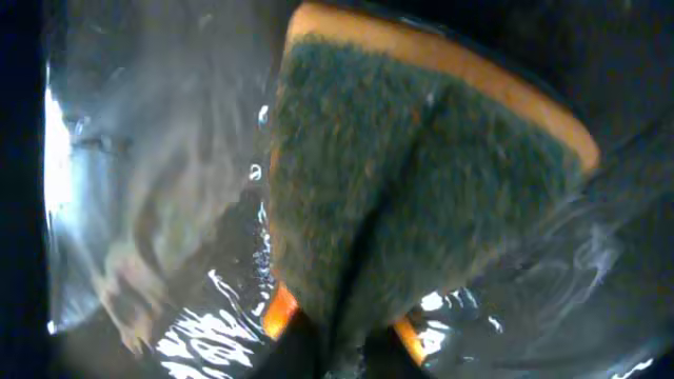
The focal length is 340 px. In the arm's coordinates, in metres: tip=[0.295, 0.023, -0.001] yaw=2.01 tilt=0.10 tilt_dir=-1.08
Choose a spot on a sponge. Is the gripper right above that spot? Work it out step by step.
Sponge: at (429, 153)
Spot straight below the gripper: (336, 311)
Error right in the picture ≈ 0.018 m
Error up in the picture ≈ 0.049 m
Picture right, in the arm's axes = (cos(yaw), sin(yaw)) = (cos(2.01), sin(2.01)) = (-0.425, 0.905)
Picture up, in the arm's axes = (-sin(yaw), cos(yaw)) = (-0.905, -0.425)
Move = error right × picture right + error up × picture up = 0.018 × (-0.425, 0.905) + 0.049 × (-0.905, -0.425) = (-0.052, -0.005) m
Goal = tip + move = (0.295, 0.023) + (-0.052, -0.005) = (0.243, 0.018) m
Length of the move = √((-0.052)² + (-0.005)²) = 0.052 m
Lined up (within 0.02 m)? 0.052 ≥ 0.02, so no
